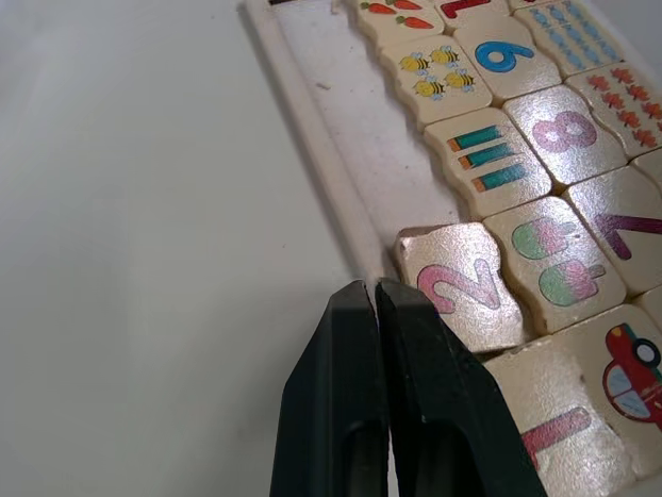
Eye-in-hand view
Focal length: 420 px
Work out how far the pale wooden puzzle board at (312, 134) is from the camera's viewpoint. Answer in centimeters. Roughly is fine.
It's about 13 centimeters away.
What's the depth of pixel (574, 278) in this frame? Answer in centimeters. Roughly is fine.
I'd estimate 11 centimeters.
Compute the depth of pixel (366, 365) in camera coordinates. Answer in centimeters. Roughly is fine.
That's 7 centimeters.
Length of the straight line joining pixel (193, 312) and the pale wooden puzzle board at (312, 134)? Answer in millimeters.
That's roughly 66 millimeters.
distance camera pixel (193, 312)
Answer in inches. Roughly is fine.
It's 4 inches away.
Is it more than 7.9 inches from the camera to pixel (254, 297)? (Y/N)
N
